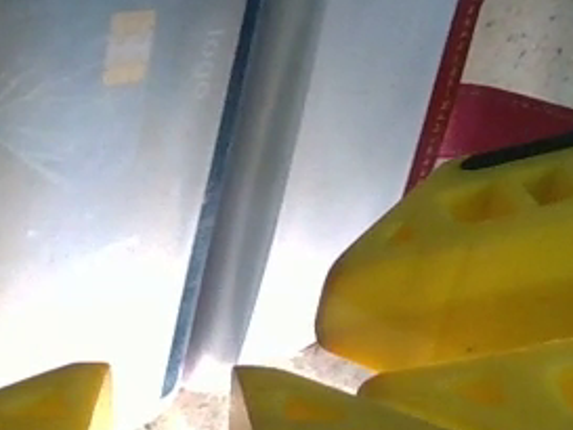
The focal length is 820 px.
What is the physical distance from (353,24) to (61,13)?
0.07 meters

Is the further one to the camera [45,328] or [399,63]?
[399,63]

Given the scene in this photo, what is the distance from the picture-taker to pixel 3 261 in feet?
0.37

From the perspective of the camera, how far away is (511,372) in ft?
0.35

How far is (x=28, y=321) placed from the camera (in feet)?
0.40

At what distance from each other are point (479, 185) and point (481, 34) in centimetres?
8.5

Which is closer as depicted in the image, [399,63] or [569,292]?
[569,292]

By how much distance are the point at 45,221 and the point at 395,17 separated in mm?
84

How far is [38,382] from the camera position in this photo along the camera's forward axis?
0.08 metres

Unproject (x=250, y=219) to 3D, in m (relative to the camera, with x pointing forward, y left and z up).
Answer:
(0.153, 0.007, -0.001)

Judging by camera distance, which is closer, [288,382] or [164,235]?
[288,382]

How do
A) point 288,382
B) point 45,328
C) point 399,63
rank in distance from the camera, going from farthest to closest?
point 399,63 > point 45,328 > point 288,382

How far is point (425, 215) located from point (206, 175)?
0.04 metres

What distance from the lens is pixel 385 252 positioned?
0.434 feet

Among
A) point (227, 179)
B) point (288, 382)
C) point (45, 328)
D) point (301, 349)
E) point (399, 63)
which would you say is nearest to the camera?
point (288, 382)

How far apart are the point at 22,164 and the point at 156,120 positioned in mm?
24

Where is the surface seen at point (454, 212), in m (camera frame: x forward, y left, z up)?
(0.141, -0.027, 0.001)

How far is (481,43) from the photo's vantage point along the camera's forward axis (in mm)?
218

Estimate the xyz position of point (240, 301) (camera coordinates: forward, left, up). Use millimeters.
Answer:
(163, 9, -16)

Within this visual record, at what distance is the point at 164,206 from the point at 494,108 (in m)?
0.11

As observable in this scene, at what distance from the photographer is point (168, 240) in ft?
0.46

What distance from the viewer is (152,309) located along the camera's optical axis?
147mm

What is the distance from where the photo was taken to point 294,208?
0.544 feet
